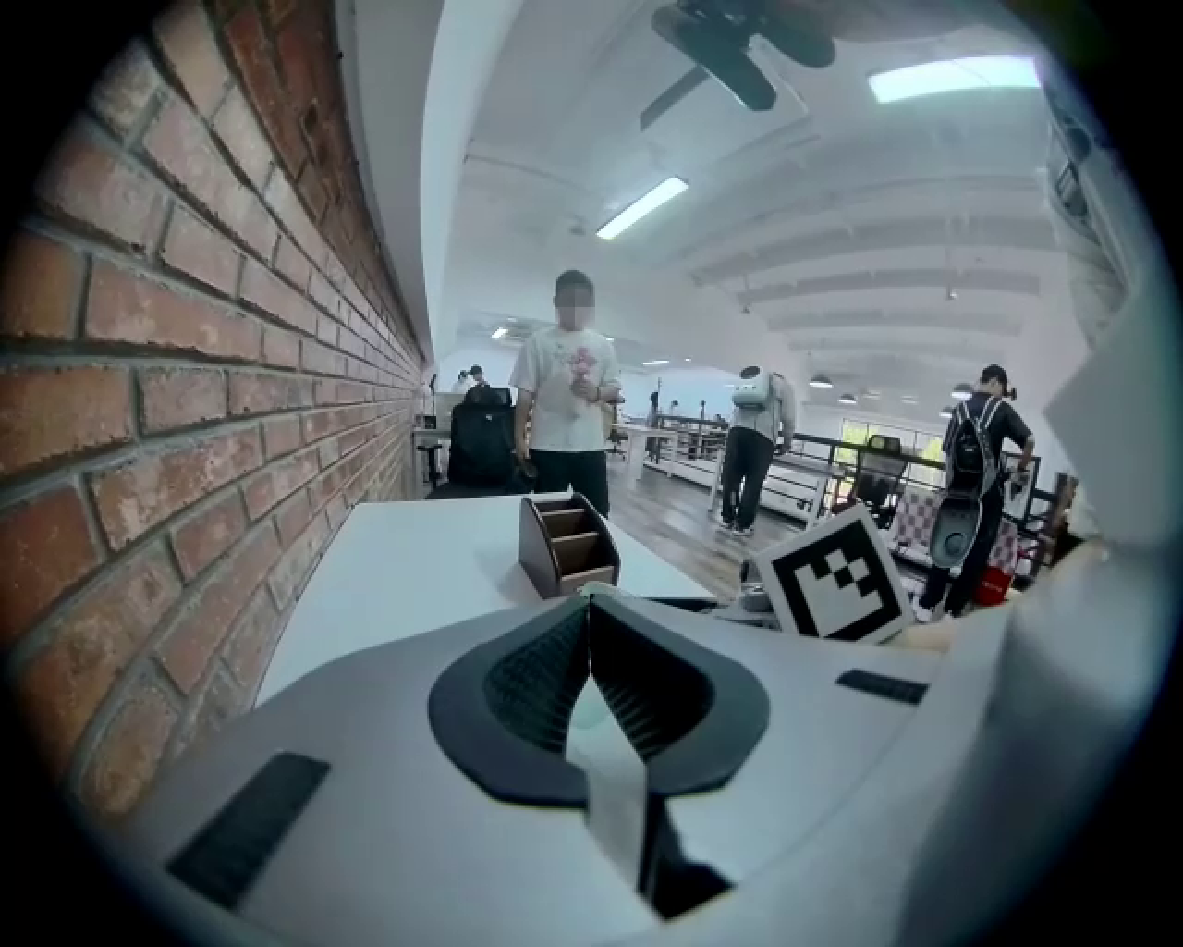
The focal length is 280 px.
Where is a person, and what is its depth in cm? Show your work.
Location: (570, 400)
Endpoints: (518, 401), (619, 390)
Span in the image = √((619 − 518)² + (401 − 390)²) = 102 px
Actual span ≈ 48.1 cm
Distance from the camera = focal length × actual span ÷ span in the image = 280 × 48.1 ÷ 102 = 132.0 cm
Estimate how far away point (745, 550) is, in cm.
207.4
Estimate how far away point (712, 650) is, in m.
0.063
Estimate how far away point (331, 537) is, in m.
0.405
